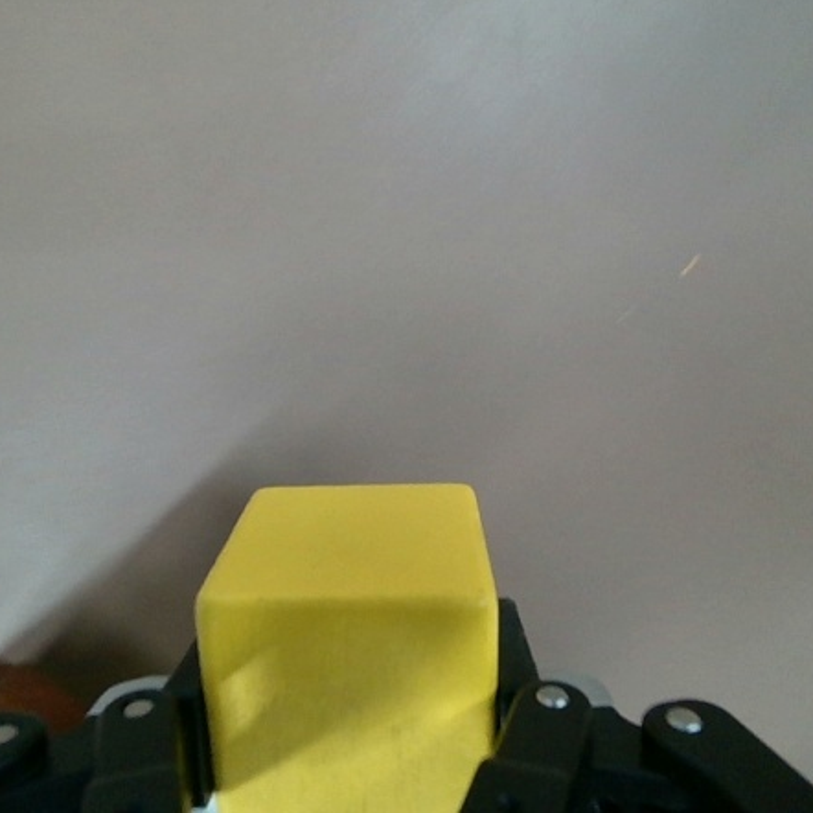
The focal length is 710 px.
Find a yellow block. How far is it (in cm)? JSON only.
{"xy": [346, 606], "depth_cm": 11.6}
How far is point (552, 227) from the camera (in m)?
0.415
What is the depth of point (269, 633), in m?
0.116
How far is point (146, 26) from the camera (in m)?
0.390
